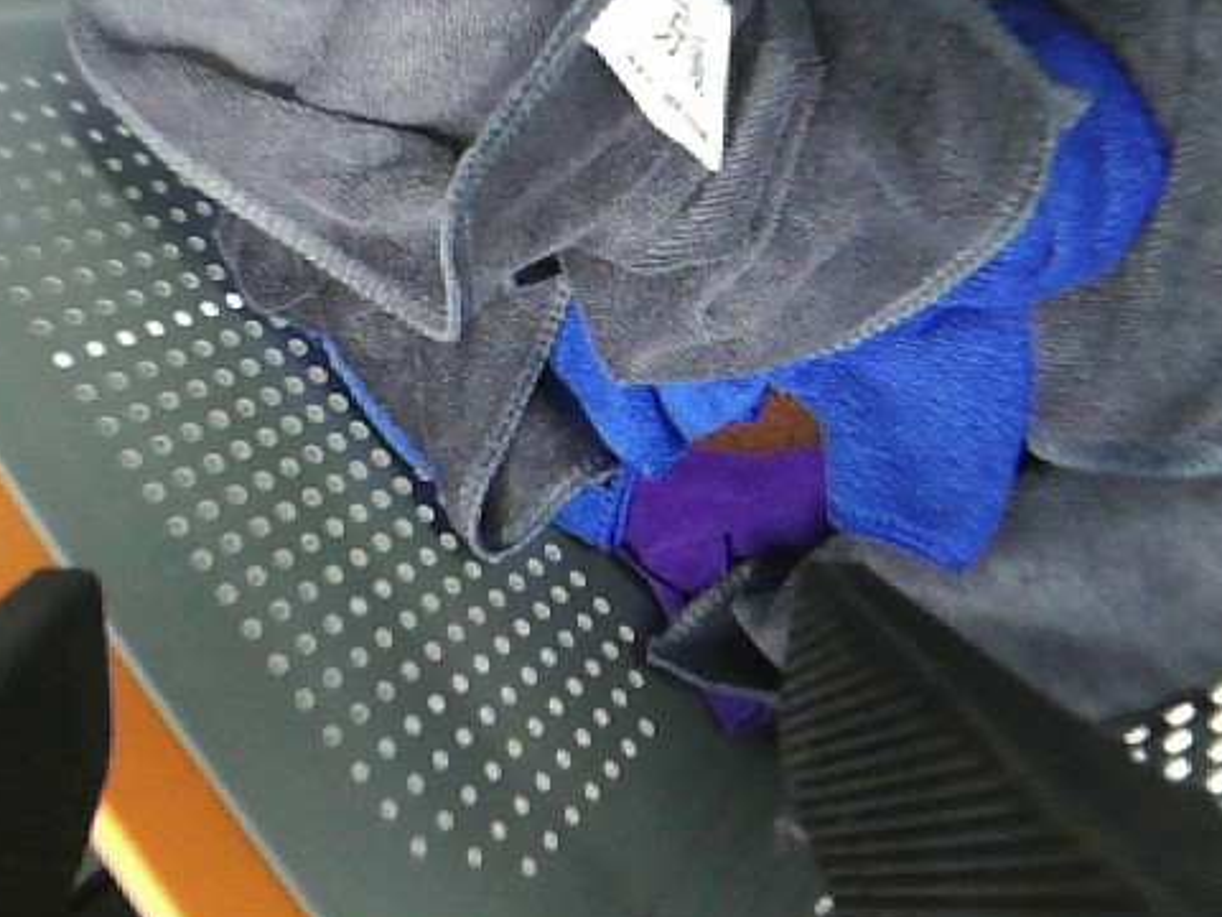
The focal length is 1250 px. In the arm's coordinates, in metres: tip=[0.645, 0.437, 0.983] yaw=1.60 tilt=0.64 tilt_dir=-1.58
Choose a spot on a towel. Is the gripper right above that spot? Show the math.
Towel: at (372, 52)
Going straight down, the gripper lands at: (944, 265)
Gap right in the picture ~ -0.111 m
Gap up in the picture ~ 0.035 m
Picture right, in the arm's axes = (cos(yaw), sin(yaw)) = (cos(1.60), sin(1.60)) = (-0.029, 1.000)
Picture up, in the arm's axes = (-sin(yaw), cos(yaw)) = (-1.000, -0.029)
Move = gap right * picture right + gap up * picture up = -0.111 * (-0.029, 1.000) + 0.035 * (-1.000, -0.029) = (-0.032, -0.112) m
Goal = tip + move = (0.645, 0.437) + (-0.032, -0.112) = (0.613, 0.325) m
Length of the move = sqrt((-0.032)**2 + (-0.112)**2) = 0.116 m
Lined up (within 0.02 m)? 0.116 >= 0.02, so no
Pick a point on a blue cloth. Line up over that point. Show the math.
Blue cloth: at (907, 434)
Going straight down, the gripper lands at: (944, 265)
Gap right in the picture ~ -0.004 m
Gap up in the picture ~ -0.041 m
Picture right, in the arm's axes = (cos(yaw), sin(yaw)) = (cos(1.60), sin(1.60)) = (-0.029, 1.000)
Picture up, in the arm's axes = (-sin(yaw), cos(yaw)) = (-1.000, -0.029)
Move = gap right * picture right + gap up * picture up = -0.004 * (-0.029, 1.000) + (-0.041) * (-1.000, -0.029) = (0.041, -0.003) m
Goal = tip + move = (0.645, 0.437) + (0.041, -0.003) = (0.686, 0.434) m
Length of the move = sqrt(0.041**2 + (-0.003)**2) = 0.041 m
Lined up to begin with (within 0.02 m)? 0.041 >= 0.02, so no
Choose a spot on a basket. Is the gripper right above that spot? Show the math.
Basket: at (271, 536)
Going straight down, the gripper lands at: (944, 265)
Gap right in the picture ~ -0.138 m
Gap up in the picture ~ -0.086 m
Picture right, in the arm's axes = (cos(yaw), sin(yaw)) = (cos(1.60), sin(1.60)) = (-0.029, 1.000)
Picture up, in the arm's axes = (-sin(yaw), cos(yaw)) = (-1.000, -0.029)
Move = gap right * picture right + gap up * picture up = -0.138 * (-0.029, 1.000) + (-0.086) * (-1.000, -0.029) = (0.090, -0.136) m
Goal = tip + move = (0.645, 0.437) + (0.090, -0.136) = (0.735, 0.301) m
Length of the move = sqrt(0.090**2 + (-0.136)**2) = 0.163 m
Lined up (within 0.02 m)? 0.163 >= 0.02, so no
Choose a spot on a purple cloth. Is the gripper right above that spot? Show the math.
Purple cloth: at (731, 520)
Going straight down, the gripper lands at: (944, 265)
Gap right in the picture ~ -0.055 m
Gap up in the picture ~ -0.094 m
Picture right, in the arm's axes = (cos(yaw), sin(yaw)) = (cos(1.60), sin(1.60)) = (-0.029, 1.000)
Picture up, in the arm's axes = (-sin(yaw), cos(yaw)) = (-1.000, -0.029)
Move = gap right * picture right + gap up * picture up = -0.055 * (-0.029, 1.000) + (-0.094) * (-1.000, -0.029) = (0.096, -0.052) m
Goal = tip + move = (0.645, 0.437) + (0.096, -0.052) = (0.741, 0.385) m
Length of the move = sqrt(0.096**2 + (-0.052)**2) = 0.109 m
Lined up (within 0.02 m)? 0.109 >= 0.02, so no
